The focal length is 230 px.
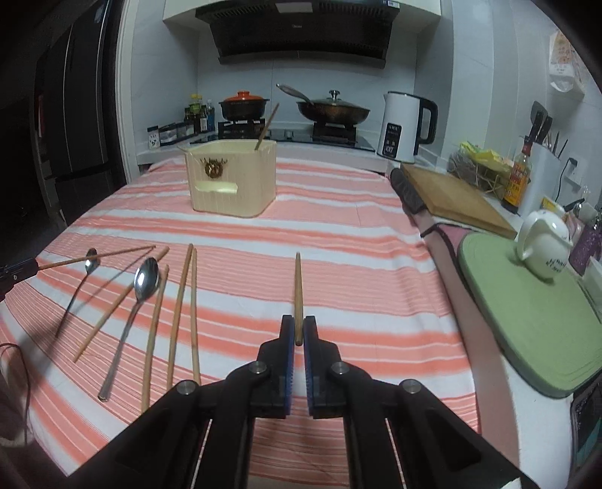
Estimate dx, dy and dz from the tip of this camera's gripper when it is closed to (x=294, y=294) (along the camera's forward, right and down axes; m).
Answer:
(0.143, -0.004, 0.005)

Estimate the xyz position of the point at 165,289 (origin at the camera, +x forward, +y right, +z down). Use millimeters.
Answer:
(264, -170, 39)

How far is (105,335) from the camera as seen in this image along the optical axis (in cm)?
19.5

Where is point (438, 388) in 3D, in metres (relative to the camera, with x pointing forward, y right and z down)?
(0.168, 0.137, 0.125)

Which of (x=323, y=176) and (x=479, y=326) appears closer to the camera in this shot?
(x=479, y=326)

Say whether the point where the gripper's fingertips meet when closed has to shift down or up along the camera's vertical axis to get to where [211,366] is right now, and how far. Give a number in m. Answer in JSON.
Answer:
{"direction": "down", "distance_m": 0.065}

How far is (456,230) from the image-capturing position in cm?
29.3

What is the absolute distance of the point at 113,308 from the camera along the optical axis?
22.8cm

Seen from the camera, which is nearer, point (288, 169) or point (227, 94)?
point (288, 169)

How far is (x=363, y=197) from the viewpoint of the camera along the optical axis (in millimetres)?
504

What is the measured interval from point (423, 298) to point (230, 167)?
358mm

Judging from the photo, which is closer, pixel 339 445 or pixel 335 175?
pixel 339 445

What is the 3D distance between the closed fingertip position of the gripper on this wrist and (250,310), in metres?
0.134

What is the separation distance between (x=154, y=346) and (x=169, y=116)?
120.7 centimetres

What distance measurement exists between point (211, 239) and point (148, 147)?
867 millimetres

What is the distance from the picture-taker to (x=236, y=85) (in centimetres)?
102.4

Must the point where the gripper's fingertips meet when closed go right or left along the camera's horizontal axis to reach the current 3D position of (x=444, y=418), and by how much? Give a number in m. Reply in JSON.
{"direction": "right", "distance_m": 0.045}

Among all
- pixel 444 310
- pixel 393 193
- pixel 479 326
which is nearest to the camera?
pixel 479 326

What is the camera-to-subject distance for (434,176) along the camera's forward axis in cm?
49.6

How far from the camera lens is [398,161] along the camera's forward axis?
0.656 m

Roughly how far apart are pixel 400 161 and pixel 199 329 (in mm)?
737

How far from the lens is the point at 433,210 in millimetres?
334

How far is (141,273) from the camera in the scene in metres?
0.255

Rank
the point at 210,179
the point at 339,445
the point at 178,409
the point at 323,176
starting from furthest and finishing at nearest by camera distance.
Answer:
the point at 323,176
the point at 210,179
the point at 339,445
the point at 178,409

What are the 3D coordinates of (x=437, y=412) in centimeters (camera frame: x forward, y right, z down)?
(5.2, 4.5, 4.9)

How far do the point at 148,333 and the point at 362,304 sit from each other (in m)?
0.251

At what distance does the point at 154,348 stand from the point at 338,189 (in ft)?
1.656
